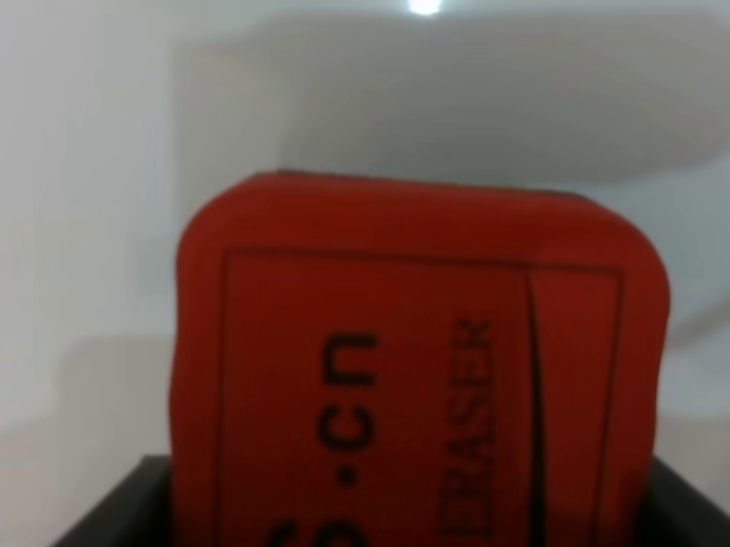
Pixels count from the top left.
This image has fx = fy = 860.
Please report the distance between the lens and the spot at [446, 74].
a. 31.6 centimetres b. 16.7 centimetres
b
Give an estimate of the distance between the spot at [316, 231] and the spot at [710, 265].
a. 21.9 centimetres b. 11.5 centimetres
b
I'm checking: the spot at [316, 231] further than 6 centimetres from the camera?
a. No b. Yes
b
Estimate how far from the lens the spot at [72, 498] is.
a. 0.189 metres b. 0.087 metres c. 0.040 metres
a
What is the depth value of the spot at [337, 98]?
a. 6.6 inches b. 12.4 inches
a
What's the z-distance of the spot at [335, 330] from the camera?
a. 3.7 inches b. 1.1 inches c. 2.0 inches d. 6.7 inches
a
